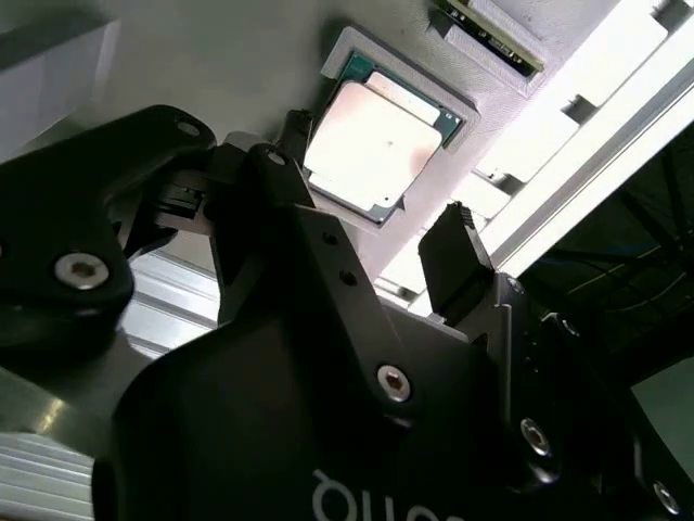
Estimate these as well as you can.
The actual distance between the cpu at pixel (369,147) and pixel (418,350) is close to 95 millimeters.
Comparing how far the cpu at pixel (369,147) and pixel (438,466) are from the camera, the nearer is pixel (438,466).
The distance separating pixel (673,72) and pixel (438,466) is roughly 178 millimeters.
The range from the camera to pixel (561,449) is 77 millimeters.
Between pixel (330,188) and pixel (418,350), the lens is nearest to pixel (418,350).
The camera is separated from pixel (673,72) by 162 millimeters.
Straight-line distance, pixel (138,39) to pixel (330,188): 87 millimeters.
